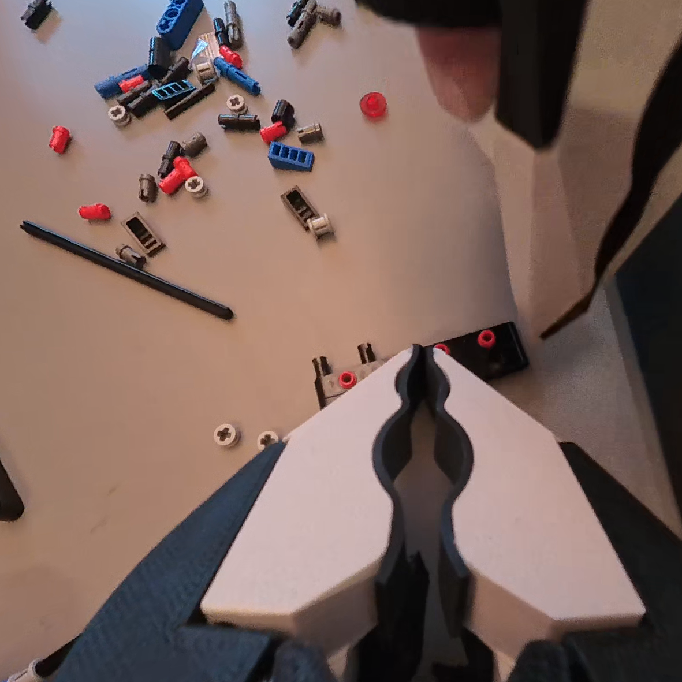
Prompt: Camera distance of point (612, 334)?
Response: around 5.9 in

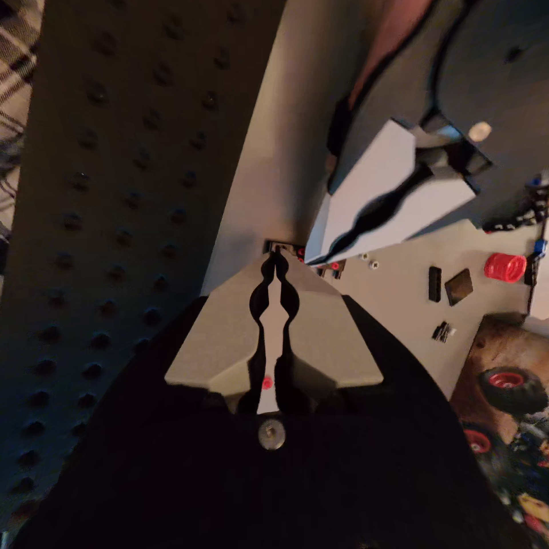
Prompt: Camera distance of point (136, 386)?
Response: around 2.4 in

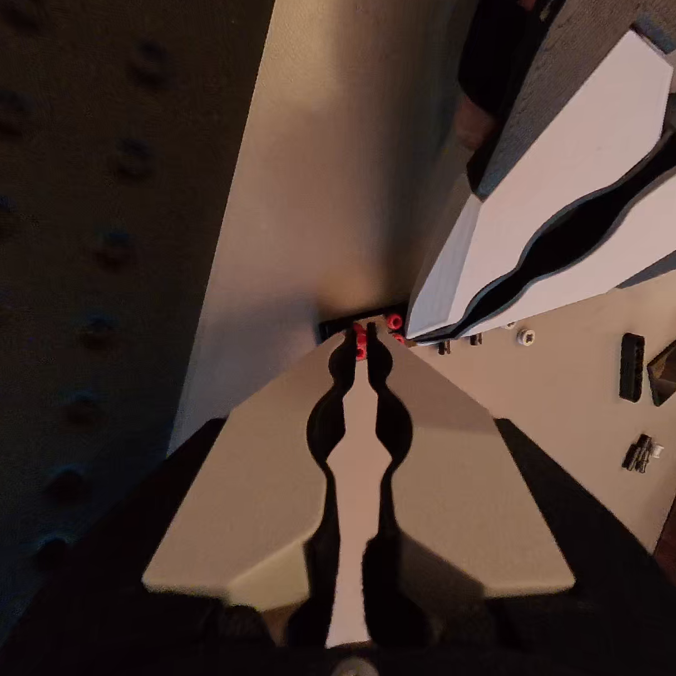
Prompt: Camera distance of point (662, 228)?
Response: around 4.6 in

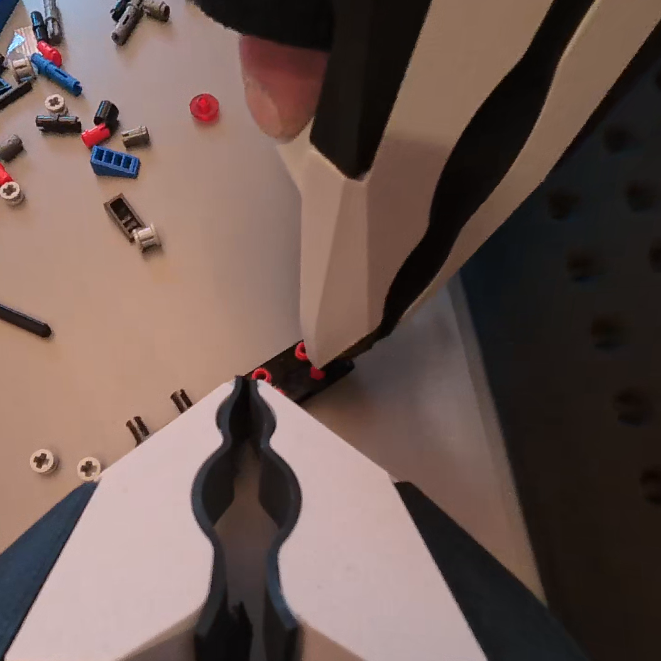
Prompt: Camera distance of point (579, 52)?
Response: around 4.3 in

